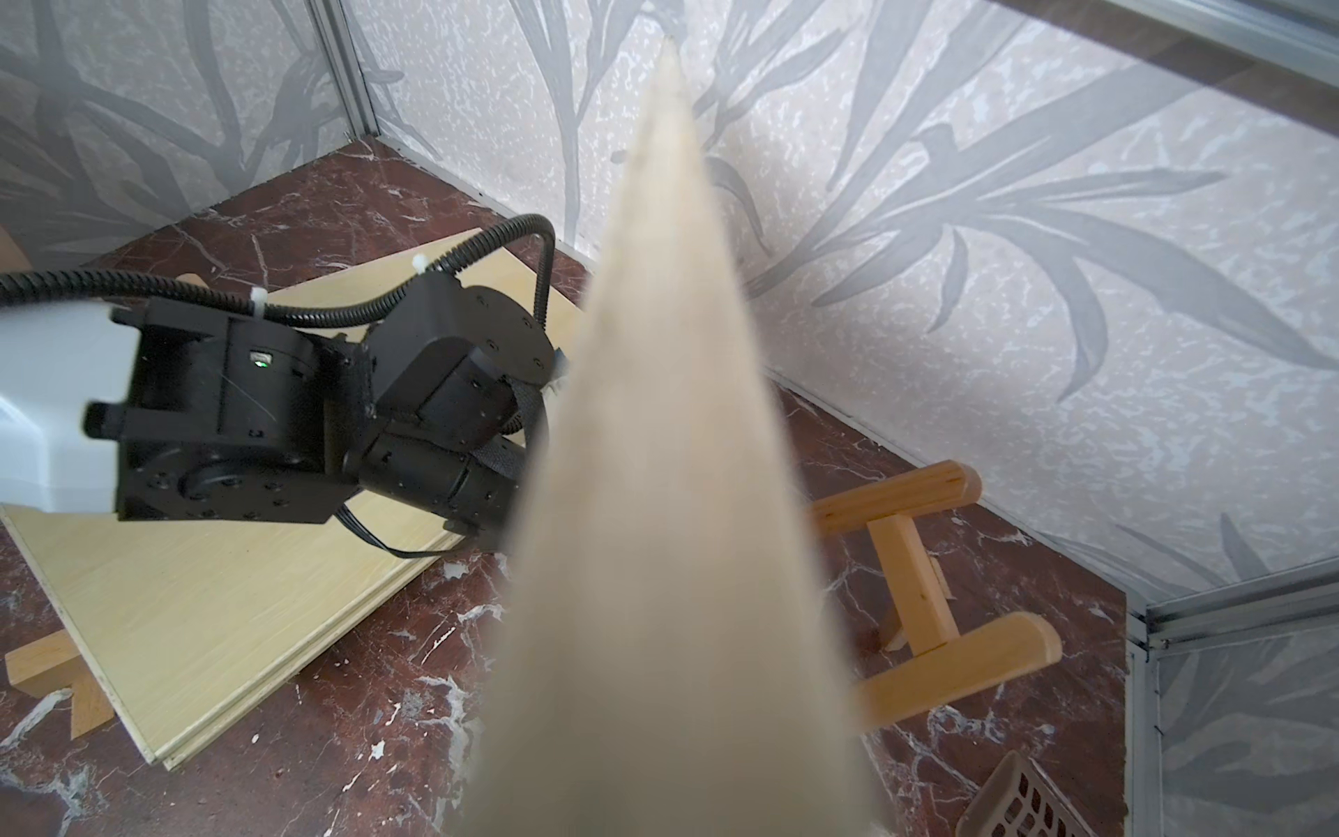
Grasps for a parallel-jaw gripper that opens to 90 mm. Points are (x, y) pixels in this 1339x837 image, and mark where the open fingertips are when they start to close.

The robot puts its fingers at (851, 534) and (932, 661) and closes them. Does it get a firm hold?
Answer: No

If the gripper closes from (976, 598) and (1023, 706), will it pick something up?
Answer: Yes

